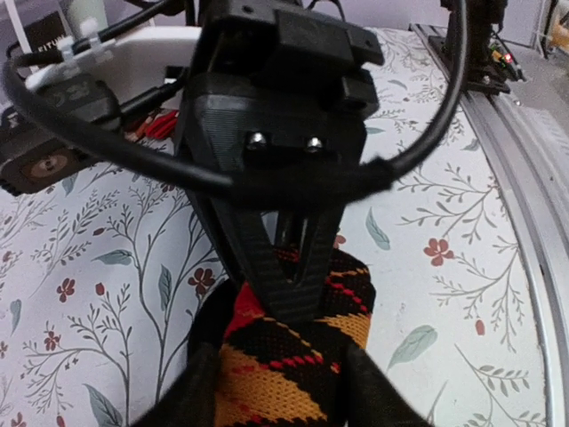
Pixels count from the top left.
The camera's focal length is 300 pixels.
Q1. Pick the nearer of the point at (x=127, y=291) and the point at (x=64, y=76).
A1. the point at (x=64, y=76)

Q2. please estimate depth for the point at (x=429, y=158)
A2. 20.7 centimetres

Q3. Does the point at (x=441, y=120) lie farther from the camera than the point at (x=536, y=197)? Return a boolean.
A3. false

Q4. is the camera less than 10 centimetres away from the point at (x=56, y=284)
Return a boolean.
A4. false

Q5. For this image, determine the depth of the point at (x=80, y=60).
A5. 7.9 centimetres

